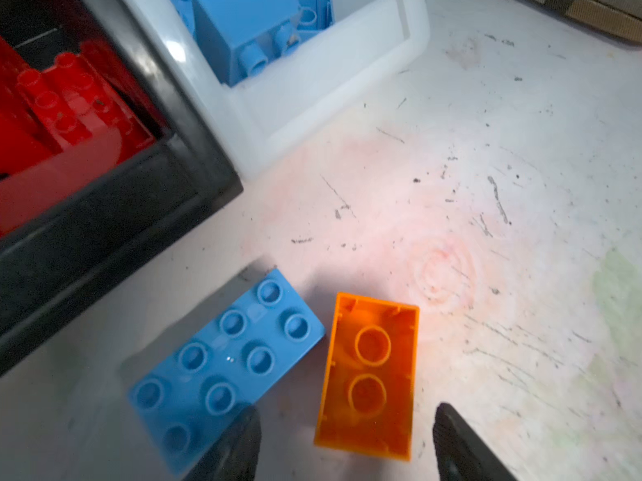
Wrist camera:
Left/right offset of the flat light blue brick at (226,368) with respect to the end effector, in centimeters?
4.2 centimeters to the left
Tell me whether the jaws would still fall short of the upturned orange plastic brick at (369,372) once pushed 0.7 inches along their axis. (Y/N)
N
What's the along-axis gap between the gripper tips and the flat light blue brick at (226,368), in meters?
0.005 meters
